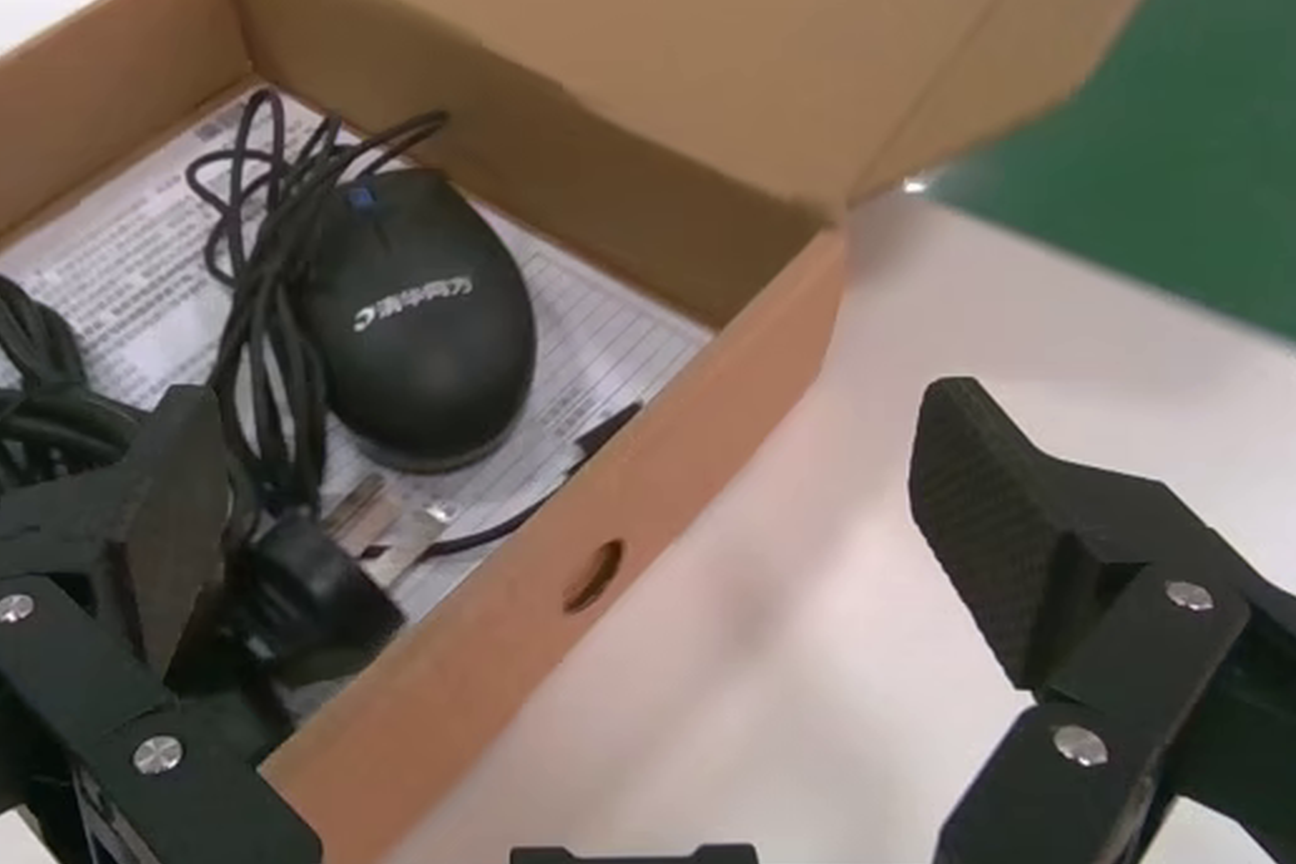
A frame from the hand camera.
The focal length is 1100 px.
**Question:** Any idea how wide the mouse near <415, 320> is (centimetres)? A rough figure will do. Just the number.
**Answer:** 6

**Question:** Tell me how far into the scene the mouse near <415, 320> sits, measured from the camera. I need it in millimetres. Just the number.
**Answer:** 277

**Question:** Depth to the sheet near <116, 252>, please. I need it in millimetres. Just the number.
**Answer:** 353

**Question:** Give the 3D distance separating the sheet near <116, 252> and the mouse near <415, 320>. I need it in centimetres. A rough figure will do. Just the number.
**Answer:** 13

